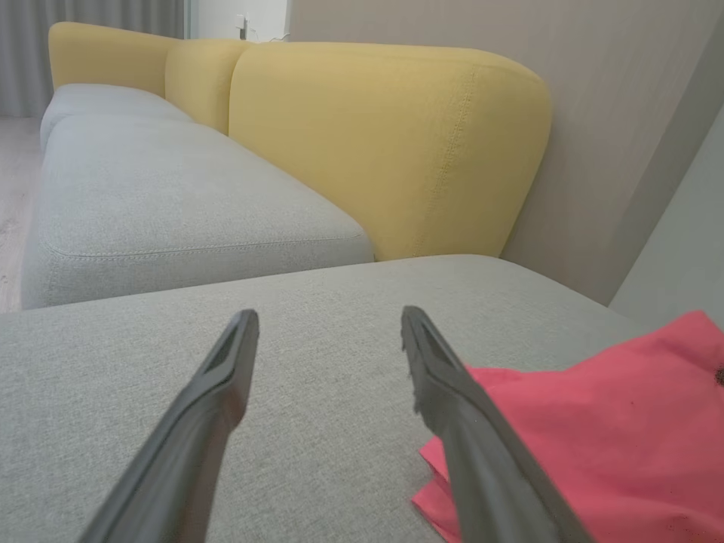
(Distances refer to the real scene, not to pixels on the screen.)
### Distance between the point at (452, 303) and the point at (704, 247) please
0.775 m.

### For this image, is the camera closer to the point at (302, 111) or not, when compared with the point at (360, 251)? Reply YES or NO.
NO.

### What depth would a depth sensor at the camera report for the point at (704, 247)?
0.844 m.

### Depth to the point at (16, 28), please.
2.390 m.

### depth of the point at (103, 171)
0.657 m.

